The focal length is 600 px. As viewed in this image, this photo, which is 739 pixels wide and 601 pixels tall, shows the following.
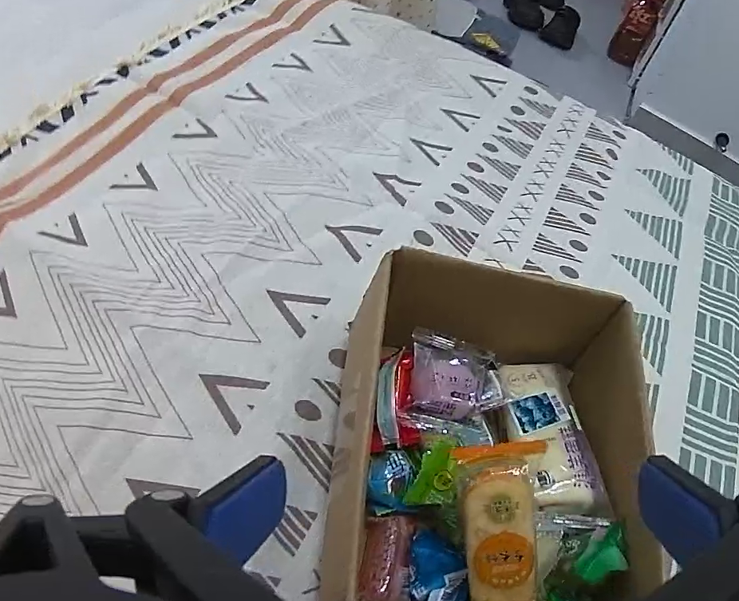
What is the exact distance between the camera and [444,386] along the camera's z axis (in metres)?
0.320

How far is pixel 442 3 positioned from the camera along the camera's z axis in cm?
169.2

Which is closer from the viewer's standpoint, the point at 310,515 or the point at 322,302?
the point at 310,515

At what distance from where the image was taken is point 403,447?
0.324 metres

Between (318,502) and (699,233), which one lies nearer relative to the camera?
(318,502)

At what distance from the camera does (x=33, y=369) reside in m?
0.339

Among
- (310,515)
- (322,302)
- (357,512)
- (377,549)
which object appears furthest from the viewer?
(322,302)

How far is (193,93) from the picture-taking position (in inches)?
21.15

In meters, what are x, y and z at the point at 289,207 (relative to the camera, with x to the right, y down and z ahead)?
(-0.064, -0.073, 0.460)

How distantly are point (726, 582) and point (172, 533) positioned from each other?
0.080 metres

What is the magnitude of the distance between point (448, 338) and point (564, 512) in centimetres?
12.0

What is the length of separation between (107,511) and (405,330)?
21.0 centimetres

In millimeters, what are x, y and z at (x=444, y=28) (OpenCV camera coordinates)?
(197, -797, 1599)

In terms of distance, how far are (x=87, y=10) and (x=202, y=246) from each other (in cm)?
43.1

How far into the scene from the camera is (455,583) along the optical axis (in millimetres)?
275

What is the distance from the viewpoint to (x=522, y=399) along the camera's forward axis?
34.4 centimetres

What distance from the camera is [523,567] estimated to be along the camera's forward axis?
256 millimetres

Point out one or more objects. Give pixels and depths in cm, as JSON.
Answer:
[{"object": "bedspread", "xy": [150, 235], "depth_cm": 42.1}, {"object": "box", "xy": [617, 339], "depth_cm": 32.4}, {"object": "green packet", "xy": [589, 559], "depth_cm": 25.4}, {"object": "purple pack", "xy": [445, 383], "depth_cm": 32.1}, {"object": "orange cracker pack", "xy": [500, 531], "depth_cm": 26.1}]
